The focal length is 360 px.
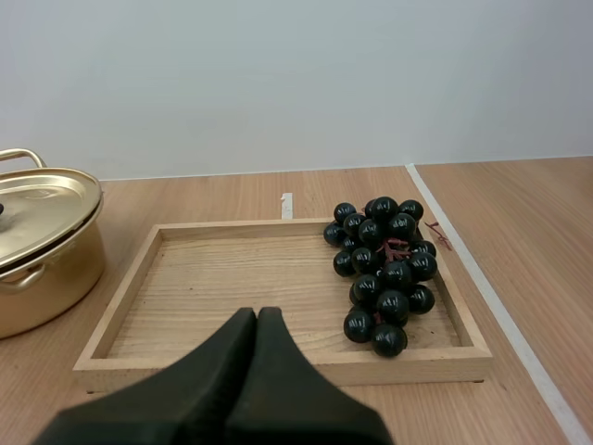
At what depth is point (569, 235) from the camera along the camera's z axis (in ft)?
1.128

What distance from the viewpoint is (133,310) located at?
0.281 meters

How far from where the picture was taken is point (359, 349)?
0.241m

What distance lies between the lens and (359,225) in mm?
295

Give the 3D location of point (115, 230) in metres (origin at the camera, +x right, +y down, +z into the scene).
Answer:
(-0.200, 0.005, 0.389)

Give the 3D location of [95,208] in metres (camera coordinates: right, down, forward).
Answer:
(-0.165, -0.015, 0.291)

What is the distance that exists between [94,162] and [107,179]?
2.7cm

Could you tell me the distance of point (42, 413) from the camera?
22.4 centimetres

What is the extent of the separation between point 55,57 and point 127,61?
3.10 inches

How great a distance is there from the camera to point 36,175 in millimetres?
343

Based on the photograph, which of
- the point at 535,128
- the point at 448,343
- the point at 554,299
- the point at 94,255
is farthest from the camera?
the point at 535,128

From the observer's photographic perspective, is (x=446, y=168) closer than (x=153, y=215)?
No

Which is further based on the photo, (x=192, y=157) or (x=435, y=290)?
(x=192, y=157)

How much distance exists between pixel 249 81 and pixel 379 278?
11.28 inches

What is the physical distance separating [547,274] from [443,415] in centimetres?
17.0

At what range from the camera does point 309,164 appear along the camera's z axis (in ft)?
1.570

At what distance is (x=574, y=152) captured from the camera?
1.558 ft

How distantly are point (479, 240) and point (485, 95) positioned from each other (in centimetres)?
19.9

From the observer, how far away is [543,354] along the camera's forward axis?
0.242 metres

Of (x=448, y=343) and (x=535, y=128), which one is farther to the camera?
(x=535, y=128)

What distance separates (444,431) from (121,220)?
36.9 centimetres

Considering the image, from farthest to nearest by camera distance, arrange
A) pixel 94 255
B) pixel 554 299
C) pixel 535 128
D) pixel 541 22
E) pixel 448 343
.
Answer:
pixel 535 128 → pixel 541 22 → pixel 94 255 → pixel 554 299 → pixel 448 343

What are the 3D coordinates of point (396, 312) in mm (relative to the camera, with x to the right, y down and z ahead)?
(61, 55, 225)
